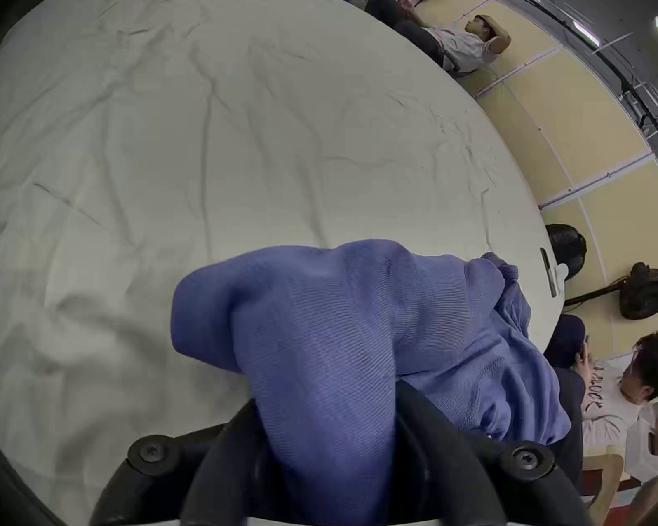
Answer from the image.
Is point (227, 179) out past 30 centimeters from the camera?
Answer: No.
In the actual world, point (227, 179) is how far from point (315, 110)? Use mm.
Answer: Approx. 104 millimeters.
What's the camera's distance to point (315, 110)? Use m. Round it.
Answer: Approx. 0.17 meters.
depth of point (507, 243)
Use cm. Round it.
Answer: Approx. 31 centimeters.
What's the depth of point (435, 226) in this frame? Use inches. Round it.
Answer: Approx. 8 inches.
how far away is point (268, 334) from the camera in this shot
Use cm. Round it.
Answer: Approx. 6 centimeters.
